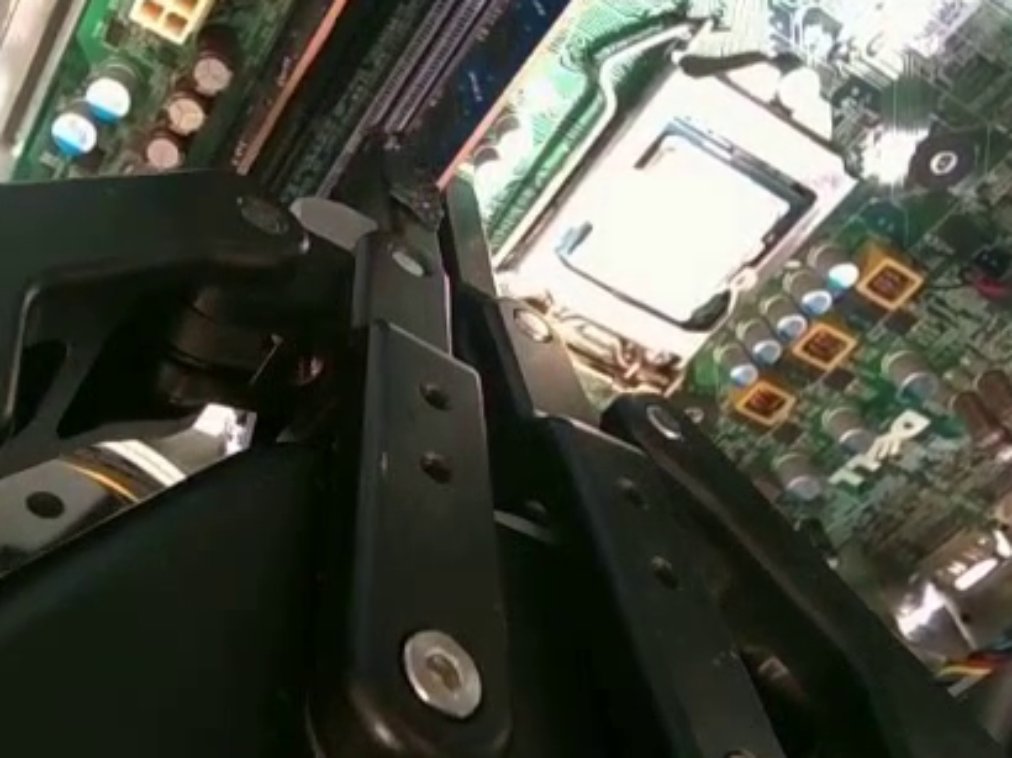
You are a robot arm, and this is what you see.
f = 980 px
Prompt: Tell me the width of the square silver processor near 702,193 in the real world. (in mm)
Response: 55 millimeters

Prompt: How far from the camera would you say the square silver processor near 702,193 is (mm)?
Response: 187 millimeters

